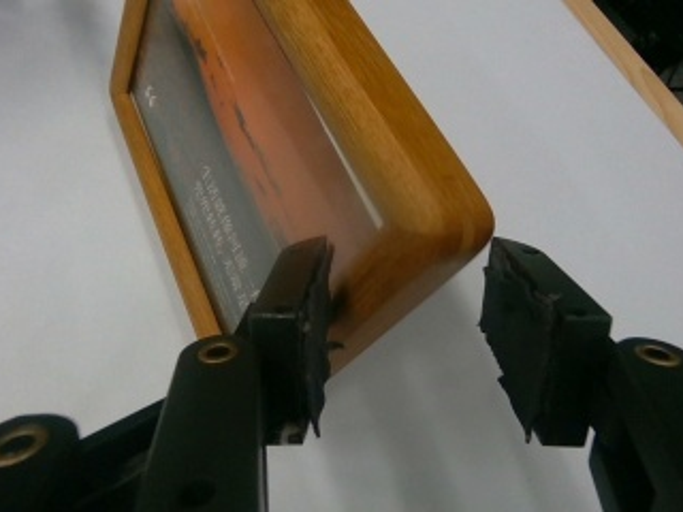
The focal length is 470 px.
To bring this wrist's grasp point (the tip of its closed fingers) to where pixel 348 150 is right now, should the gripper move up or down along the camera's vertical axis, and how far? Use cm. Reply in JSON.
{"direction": "up", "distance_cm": 2.8}

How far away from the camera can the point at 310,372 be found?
3.06 inches

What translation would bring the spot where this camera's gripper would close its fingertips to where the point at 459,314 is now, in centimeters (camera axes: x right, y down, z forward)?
(3.9, 2.0, 9.4)

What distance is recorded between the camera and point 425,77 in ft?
0.897

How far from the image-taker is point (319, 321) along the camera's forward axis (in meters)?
0.085

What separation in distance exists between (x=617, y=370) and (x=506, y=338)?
0.93 inches

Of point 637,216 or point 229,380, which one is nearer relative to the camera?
point 229,380

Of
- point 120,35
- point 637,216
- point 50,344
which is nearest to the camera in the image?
point 50,344

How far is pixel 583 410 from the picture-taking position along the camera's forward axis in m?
0.072

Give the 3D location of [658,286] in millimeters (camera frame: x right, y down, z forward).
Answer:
(160, 16, 226)

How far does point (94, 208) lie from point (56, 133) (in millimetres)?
47

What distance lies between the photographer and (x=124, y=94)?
216 mm

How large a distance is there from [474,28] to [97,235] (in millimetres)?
259

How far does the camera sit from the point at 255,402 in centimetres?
5.9

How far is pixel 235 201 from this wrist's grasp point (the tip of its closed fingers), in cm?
6.7

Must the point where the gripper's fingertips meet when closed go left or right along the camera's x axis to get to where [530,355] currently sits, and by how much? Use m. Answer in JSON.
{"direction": "right", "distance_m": 0.018}

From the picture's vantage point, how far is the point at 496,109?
0.883 feet

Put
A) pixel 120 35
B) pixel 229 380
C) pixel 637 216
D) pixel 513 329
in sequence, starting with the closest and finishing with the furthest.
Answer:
pixel 229 380 < pixel 513 329 < pixel 120 35 < pixel 637 216

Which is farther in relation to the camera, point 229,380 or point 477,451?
point 477,451

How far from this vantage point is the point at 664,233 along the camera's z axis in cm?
24.3

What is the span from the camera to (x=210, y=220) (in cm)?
17.2

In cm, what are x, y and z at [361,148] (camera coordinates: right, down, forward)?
(0.4, -2.1, 9.0)

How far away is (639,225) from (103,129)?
0.279 m

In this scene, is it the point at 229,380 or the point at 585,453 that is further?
the point at 585,453

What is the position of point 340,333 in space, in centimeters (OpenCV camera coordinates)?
(0.0, 1.8, 10.7)

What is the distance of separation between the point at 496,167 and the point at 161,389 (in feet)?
0.638

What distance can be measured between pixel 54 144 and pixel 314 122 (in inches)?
6.94
